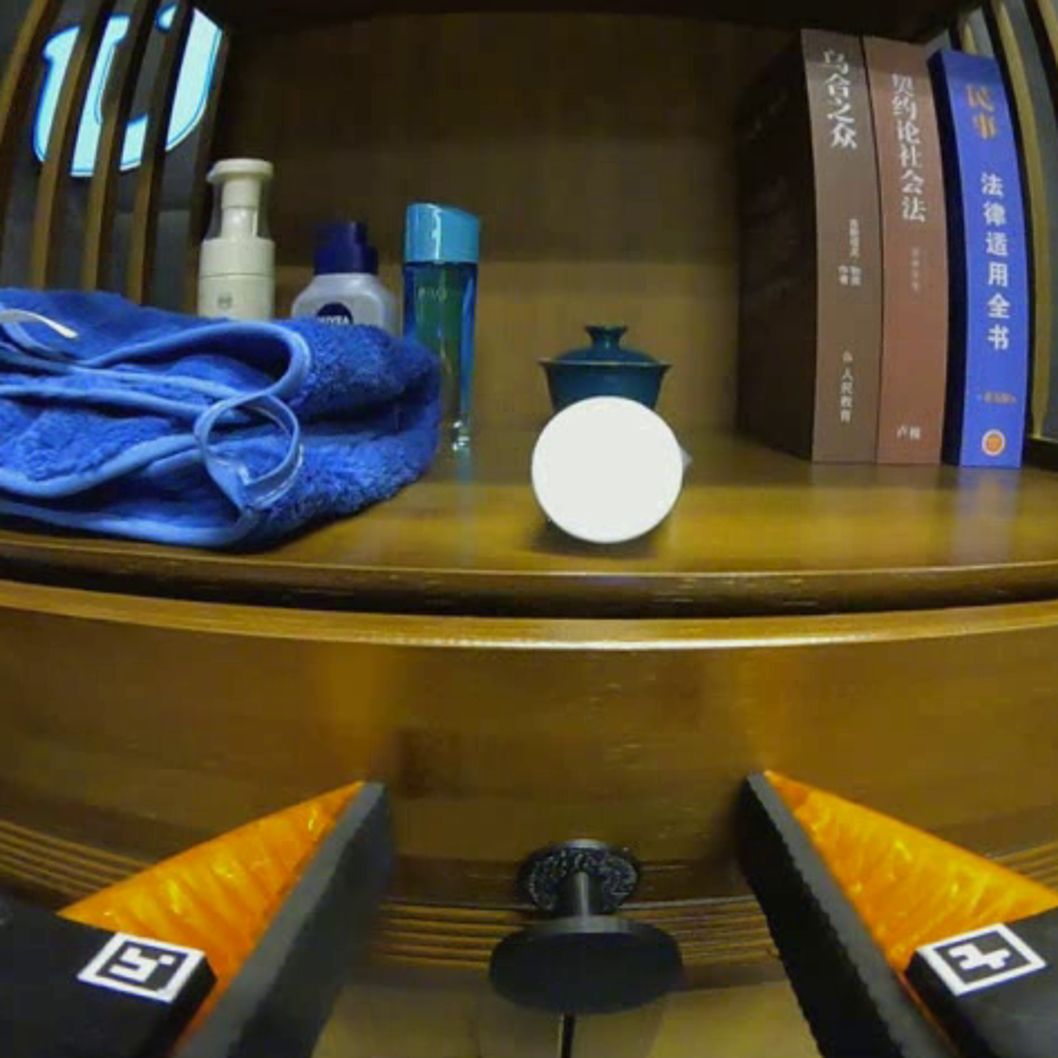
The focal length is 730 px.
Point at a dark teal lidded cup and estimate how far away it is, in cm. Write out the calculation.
Location: (605, 370)
Edges: (544, 370), (667, 364)
Span in the image = √((667 - 544)² + (370 - 364)²) = 123 px
Physical span ≈ 6.4 cm
Distance = focal length · physical span / span in the image = 730 · 6.4 / 123 = 38.0 cm
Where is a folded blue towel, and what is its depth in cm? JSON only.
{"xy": [148, 421], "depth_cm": 16.4}
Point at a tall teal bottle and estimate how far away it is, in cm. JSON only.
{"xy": [439, 309], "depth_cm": 34.9}
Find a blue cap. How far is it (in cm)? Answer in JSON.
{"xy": [345, 242], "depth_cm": 36.5}
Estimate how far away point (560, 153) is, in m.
0.455
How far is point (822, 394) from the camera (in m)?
0.335
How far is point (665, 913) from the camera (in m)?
0.135
